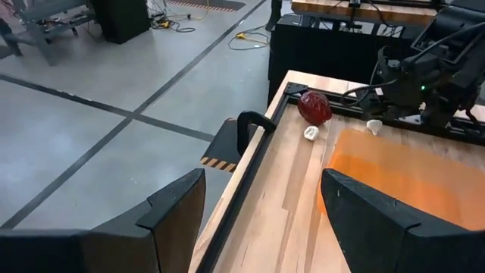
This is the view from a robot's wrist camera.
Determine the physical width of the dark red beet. 2.8 inches
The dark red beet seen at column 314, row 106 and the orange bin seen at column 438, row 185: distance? 11.7 inches
